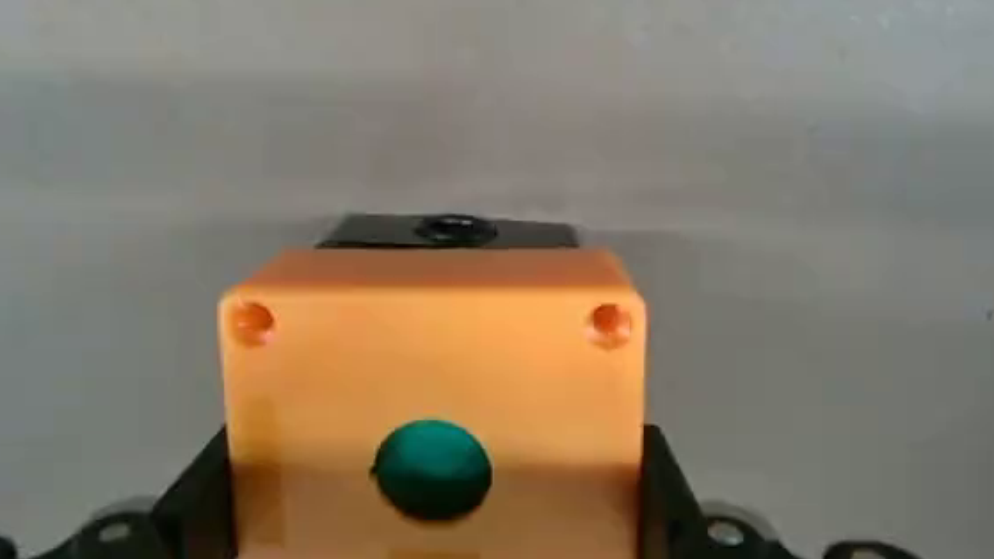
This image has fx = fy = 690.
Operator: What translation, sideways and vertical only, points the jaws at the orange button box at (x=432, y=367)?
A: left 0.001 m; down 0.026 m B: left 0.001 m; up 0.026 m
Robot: B: left 0.001 m; up 0.026 m
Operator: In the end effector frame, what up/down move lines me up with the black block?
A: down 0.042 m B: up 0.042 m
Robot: B: up 0.042 m
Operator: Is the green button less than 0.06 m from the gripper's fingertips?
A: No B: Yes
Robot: B: Yes
